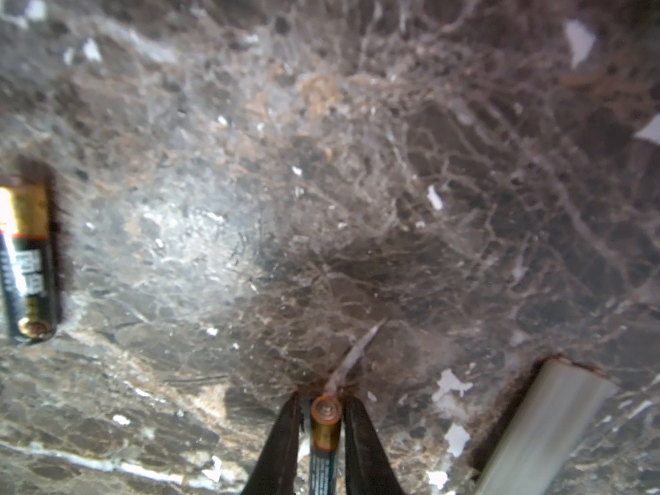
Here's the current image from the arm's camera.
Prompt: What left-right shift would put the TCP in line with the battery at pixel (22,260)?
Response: Left: 0.074 meters

